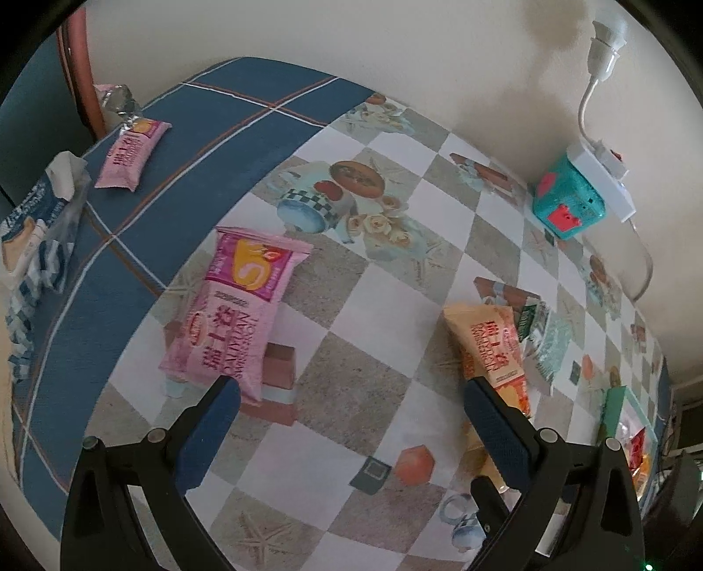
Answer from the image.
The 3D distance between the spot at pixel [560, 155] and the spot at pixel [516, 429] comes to 14.9 inches.
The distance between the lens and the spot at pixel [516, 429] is 2.7 inches.
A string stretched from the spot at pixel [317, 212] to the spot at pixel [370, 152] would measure 4.0 inches.
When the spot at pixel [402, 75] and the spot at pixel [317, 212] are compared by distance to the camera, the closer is the spot at pixel [317, 212].
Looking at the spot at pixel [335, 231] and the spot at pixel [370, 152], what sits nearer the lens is the spot at pixel [335, 231].
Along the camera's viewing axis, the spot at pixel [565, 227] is 10.3 inches out.
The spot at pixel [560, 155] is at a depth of 9.6 inches.
